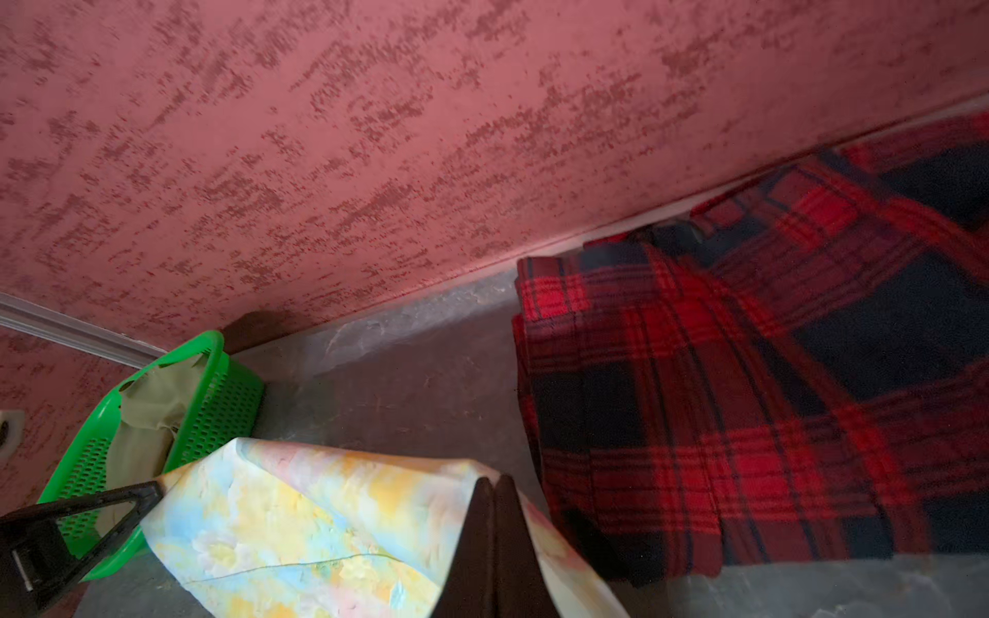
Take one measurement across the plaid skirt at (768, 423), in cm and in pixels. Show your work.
True size ≈ 19.3 cm
Edges: (746, 183), (781, 561)
Size in pixels = √((781 − 746)² + (561 − 183)²) = 380 px
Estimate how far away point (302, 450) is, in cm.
21.7
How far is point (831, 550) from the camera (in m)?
0.145
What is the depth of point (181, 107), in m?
0.280
